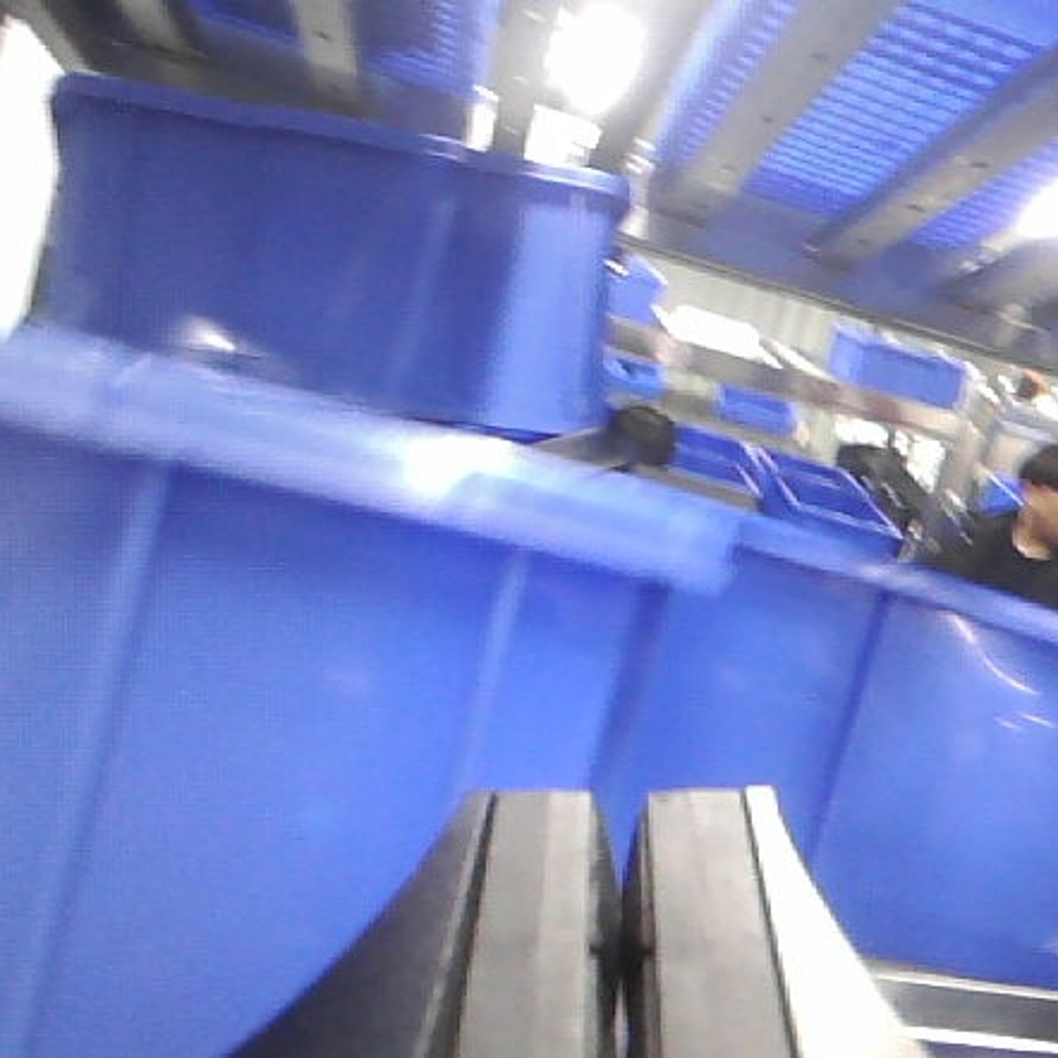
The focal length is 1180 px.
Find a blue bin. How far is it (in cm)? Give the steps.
Position in the image: (420, 276)
Endpoints: (57, 202), (601, 313)
Apparent size = √((601 - 57)² + (313 - 202)²) = 555 px
Actual size ≈ 36.4 cm
Distance from the camera = focal length · actual size / apparent size = 1180 · 36.4 / 555 = 77.4 cm
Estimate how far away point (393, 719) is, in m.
0.261
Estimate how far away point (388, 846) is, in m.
0.264
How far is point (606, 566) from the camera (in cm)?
25.7
